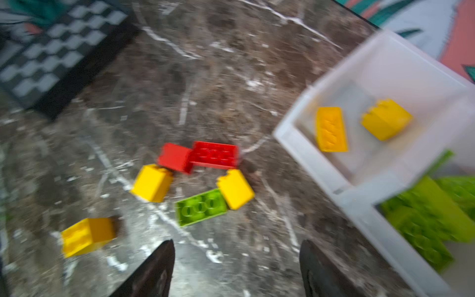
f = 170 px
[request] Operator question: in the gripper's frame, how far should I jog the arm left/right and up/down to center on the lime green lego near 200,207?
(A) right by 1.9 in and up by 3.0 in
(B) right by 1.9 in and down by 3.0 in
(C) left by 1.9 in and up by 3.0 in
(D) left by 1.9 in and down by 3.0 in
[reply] D
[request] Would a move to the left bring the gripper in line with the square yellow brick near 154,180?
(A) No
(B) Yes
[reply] B
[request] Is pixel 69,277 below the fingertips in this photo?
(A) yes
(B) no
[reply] A
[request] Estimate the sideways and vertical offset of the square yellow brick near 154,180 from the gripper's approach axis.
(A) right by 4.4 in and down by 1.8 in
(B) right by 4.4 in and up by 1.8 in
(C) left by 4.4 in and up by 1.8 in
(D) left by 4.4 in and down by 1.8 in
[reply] D
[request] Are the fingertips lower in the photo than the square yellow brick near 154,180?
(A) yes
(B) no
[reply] A
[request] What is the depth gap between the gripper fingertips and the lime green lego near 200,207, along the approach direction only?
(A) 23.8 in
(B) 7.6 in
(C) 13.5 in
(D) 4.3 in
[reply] D
